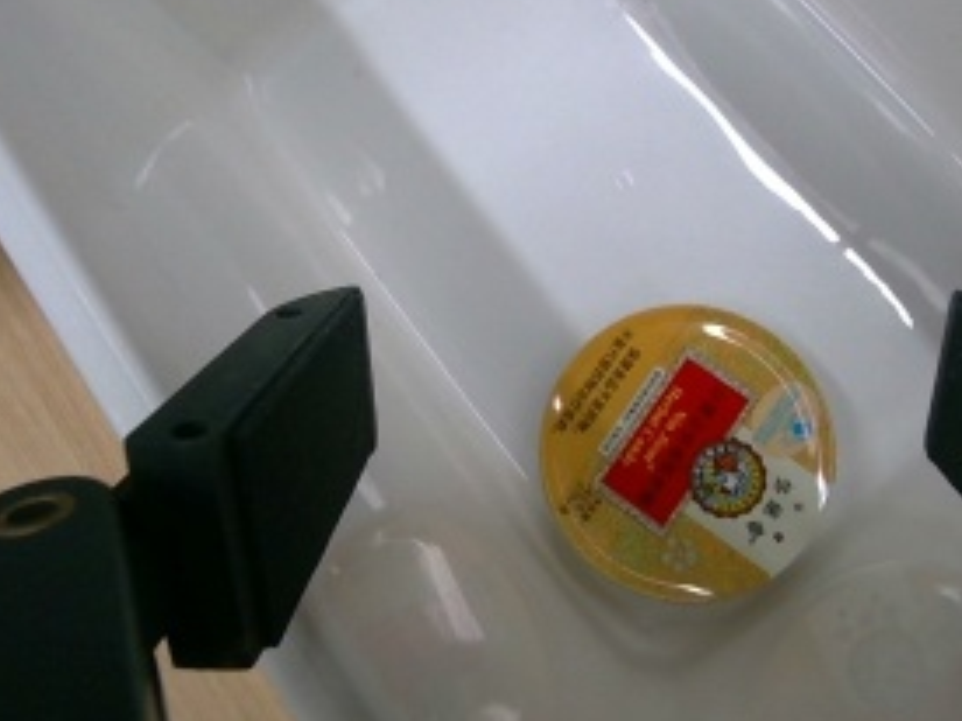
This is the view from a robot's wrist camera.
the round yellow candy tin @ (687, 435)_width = 3 in.
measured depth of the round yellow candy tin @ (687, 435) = 7 in.
